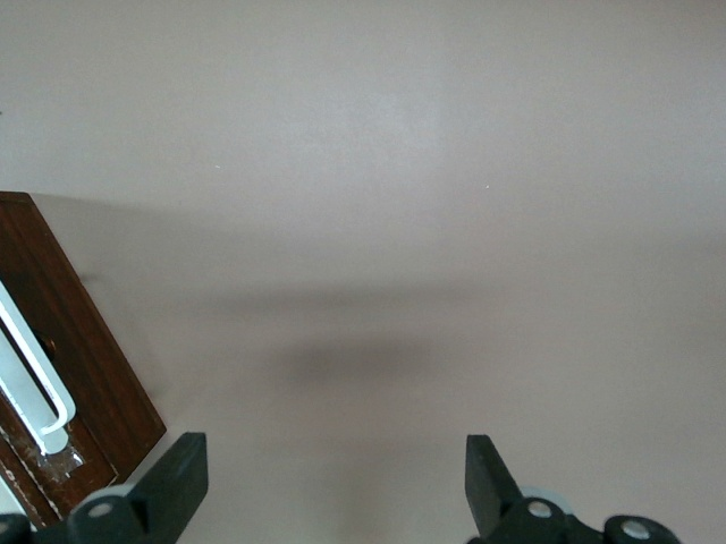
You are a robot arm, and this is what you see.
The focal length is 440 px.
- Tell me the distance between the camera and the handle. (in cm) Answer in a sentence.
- In camera coordinates, the handle has a depth of 41.2 cm.
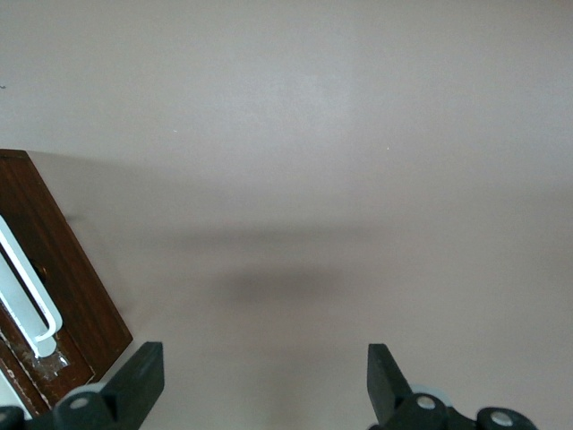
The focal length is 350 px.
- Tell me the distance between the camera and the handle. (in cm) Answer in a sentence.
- In camera coordinates, the handle has a depth of 41.2 cm.
